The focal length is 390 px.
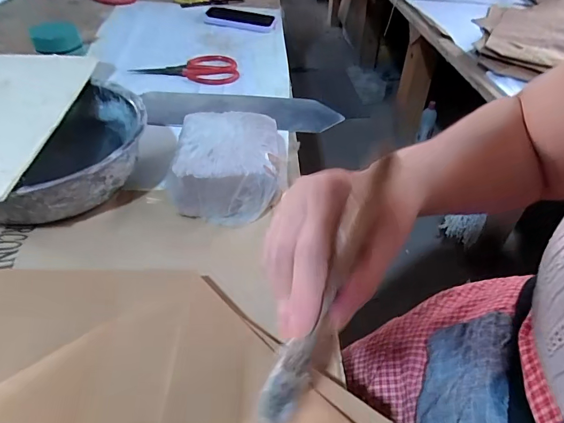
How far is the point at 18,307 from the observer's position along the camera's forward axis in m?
0.315

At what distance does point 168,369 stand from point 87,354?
0.178ft

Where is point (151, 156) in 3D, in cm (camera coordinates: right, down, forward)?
(-17.3, -7.3, 54.3)

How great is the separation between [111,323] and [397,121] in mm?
1576

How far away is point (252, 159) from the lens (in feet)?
1.420

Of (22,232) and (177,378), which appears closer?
(177,378)

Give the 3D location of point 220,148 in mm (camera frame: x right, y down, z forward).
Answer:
(-67, -69, 445)

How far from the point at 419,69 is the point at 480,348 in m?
1.411

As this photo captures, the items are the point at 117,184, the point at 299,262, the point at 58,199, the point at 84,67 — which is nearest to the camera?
the point at 299,262

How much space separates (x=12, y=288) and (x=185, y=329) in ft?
0.474

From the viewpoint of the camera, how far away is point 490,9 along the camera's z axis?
137.5 centimetres

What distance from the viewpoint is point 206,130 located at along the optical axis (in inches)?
18.53

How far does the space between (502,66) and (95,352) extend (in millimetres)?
1121

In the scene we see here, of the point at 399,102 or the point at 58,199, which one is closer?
the point at 58,199

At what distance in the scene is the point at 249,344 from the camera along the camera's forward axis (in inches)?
12.10

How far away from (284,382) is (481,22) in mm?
1497

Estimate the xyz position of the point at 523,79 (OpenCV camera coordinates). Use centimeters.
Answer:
(62.8, -34.2, 98.2)

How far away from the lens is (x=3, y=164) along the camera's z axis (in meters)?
0.382

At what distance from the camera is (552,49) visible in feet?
3.242

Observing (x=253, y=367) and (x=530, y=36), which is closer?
(x=253, y=367)

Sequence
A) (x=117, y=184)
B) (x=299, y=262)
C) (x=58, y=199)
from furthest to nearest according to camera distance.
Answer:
(x=117, y=184) > (x=58, y=199) > (x=299, y=262)

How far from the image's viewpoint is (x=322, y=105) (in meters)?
0.656

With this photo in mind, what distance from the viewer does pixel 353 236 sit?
19.5 centimetres
